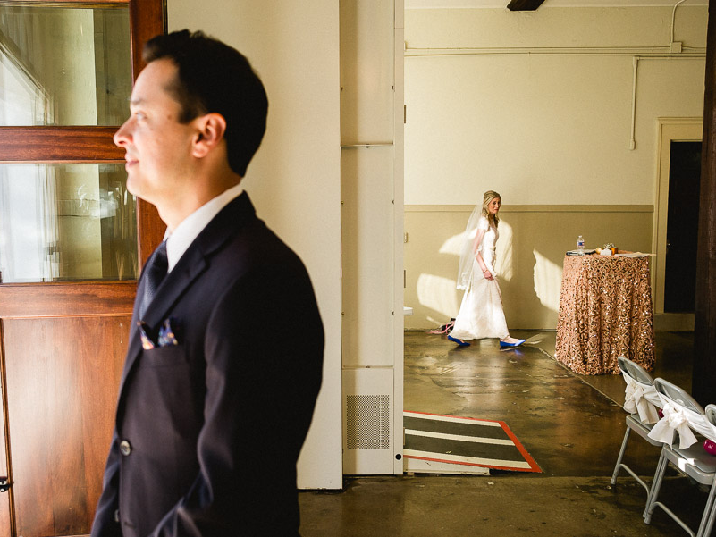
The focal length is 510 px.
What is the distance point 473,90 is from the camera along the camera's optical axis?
7270mm

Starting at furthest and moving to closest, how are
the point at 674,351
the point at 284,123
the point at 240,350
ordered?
the point at 674,351 > the point at 284,123 > the point at 240,350

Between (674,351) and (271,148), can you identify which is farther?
(674,351)

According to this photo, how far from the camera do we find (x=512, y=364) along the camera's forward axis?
5608mm

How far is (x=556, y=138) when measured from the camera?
24.0 ft

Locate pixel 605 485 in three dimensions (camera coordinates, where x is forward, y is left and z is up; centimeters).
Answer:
(301, -147, -129)

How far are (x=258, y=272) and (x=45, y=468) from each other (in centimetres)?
219

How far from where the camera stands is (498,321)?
6637 millimetres

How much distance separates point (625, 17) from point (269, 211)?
690 centimetres

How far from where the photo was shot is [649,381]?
2743 mm

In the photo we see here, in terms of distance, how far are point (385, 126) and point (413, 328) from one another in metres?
4.92

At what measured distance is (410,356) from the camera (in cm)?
606

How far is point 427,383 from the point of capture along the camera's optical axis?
499 cm

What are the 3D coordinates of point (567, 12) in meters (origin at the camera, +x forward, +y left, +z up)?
(7.15, -2.95, 3.61)

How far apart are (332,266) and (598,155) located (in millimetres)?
5977

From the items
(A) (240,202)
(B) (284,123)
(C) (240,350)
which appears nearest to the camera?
(C) (240,350)

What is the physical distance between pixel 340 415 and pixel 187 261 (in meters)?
2.13

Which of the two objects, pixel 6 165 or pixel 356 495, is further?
pixel 356 495

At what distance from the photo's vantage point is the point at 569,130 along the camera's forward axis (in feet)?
23.9

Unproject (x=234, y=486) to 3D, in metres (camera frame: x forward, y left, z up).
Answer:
(0.82, 0.20, -0.35)

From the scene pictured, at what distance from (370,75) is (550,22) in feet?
18.0

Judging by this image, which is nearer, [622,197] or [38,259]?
[38,259]

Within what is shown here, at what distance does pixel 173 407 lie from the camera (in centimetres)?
93
